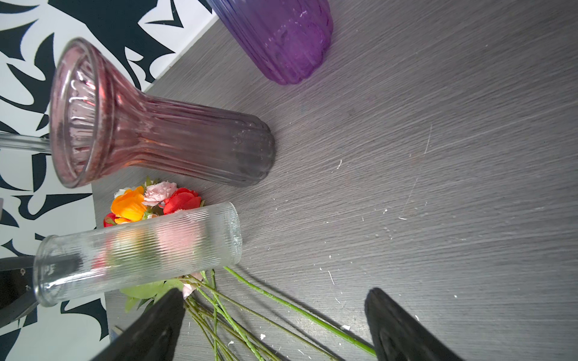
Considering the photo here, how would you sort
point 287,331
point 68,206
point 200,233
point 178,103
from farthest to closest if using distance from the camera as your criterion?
1. point 68,206
2. point 287,331
3. point 200,233
4. point 178,103

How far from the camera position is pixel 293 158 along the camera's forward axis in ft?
0.952

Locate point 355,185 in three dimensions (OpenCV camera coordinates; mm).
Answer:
(97, 3, 247)

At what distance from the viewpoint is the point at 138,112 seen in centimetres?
15.0

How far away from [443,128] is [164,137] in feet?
0.878

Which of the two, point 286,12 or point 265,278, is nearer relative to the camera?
point 286,12

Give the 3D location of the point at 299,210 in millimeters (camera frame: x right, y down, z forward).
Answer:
(32, 37, 285)

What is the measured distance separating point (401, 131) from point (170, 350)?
257mm

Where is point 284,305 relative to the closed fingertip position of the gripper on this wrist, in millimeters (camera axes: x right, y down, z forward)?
(13, 118, 202)

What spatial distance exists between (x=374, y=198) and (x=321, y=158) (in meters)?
0.080

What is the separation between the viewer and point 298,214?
11.26 inches

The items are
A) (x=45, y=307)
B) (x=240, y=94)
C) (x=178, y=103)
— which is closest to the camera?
(x=178, y=103)

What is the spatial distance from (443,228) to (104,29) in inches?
24.10

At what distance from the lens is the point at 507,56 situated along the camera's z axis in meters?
0.182

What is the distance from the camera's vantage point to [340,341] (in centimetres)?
25.4

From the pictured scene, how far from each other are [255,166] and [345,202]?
12.5 centimetres

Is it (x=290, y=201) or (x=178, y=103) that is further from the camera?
(x=290, y=201)

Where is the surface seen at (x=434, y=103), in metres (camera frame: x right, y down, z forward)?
(0.164, -0.076, 0.208)

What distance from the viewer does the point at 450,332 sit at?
0.200m

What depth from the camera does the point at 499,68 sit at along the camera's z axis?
18.4 centimetres

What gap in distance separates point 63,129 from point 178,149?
3.48 inches

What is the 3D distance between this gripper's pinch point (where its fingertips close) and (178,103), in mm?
181

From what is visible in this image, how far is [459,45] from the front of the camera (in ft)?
0.651

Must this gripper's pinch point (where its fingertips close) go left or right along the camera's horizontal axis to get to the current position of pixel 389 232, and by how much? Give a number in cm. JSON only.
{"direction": "right", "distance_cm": 12.9}

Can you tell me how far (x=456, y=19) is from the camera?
200 millimetres

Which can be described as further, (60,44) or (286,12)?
(60,44)

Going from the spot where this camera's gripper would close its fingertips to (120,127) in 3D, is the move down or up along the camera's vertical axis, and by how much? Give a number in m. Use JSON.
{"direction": "up", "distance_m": 0.085}
